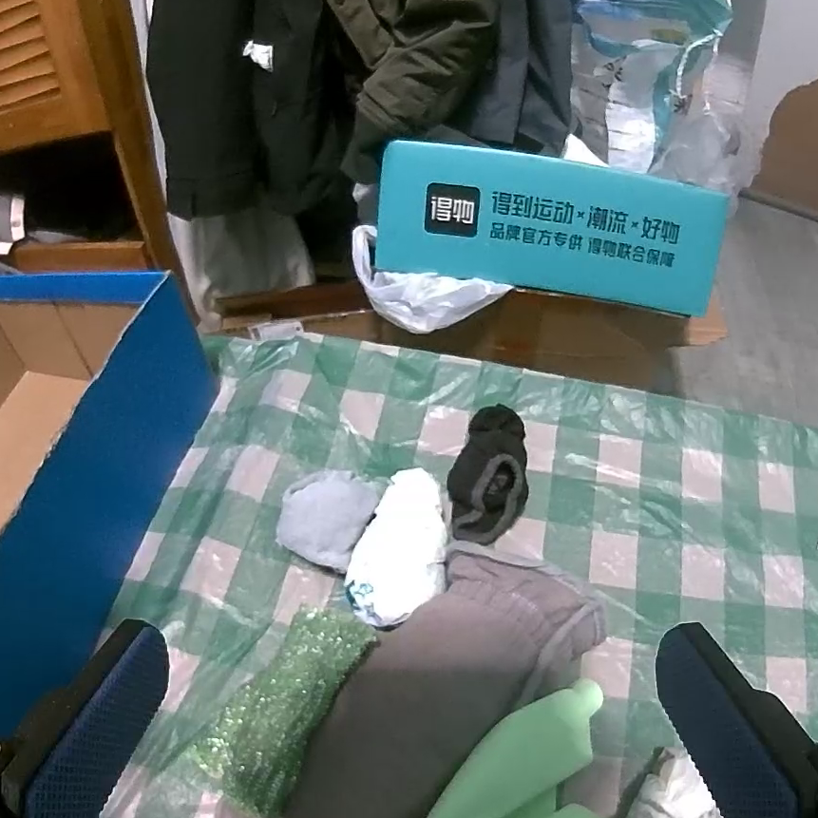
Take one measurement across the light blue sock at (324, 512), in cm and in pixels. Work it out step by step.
True span ≈ 4.6 cm
Opposite edges: (285, 493), (363, 531)
Span in the image = sqrt((363 - 285)^2 + (531 - 493)^2) = 87 px
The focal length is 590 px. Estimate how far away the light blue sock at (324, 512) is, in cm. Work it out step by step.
Distance = focal length * true span / span in the image = 590 * 4.6 / 87 = 31.2 cm
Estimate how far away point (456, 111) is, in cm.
51.1
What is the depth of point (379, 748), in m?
0.23
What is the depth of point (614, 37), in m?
0.43
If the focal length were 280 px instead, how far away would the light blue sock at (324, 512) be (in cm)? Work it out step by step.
Distance = focal length * true span / span in the image = 280 * 4.6 / 87 = 14.8 cm
